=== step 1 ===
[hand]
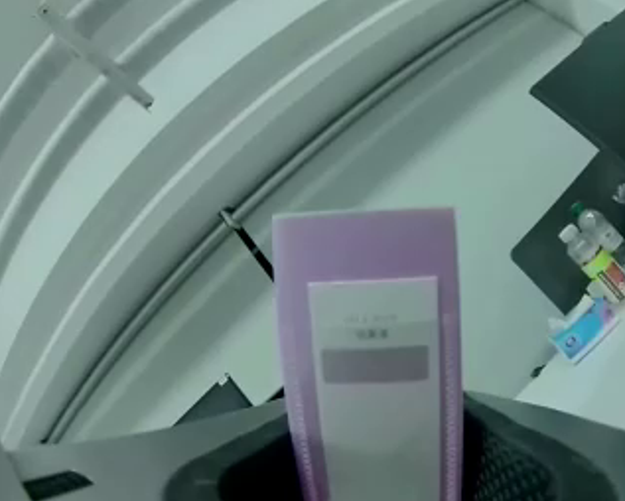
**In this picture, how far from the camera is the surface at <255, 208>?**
1131 mm

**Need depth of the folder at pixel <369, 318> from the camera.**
73 mm

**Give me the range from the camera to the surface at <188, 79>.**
910 mm

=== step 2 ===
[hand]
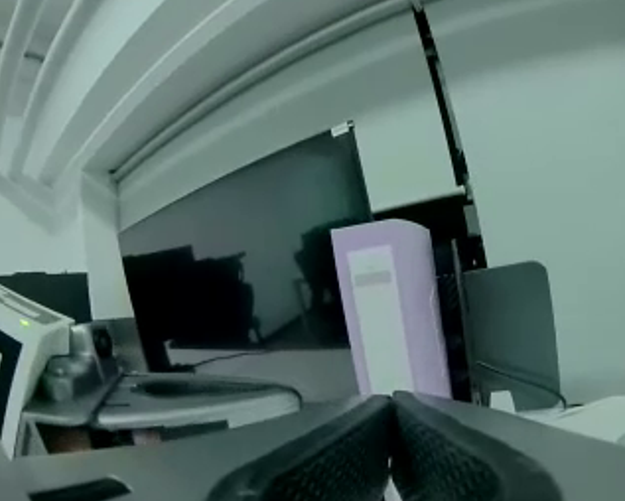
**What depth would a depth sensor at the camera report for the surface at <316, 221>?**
360 mm

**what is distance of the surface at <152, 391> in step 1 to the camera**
1155 mm

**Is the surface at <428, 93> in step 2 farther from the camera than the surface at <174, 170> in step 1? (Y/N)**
N

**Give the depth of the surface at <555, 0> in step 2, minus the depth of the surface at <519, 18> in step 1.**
-494 mm

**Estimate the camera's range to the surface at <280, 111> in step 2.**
940 mm

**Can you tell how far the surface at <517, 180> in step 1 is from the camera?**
825 mm

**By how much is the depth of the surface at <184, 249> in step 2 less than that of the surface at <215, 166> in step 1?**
451 mm

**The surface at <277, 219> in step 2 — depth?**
394 mm

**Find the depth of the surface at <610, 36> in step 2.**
373 mm

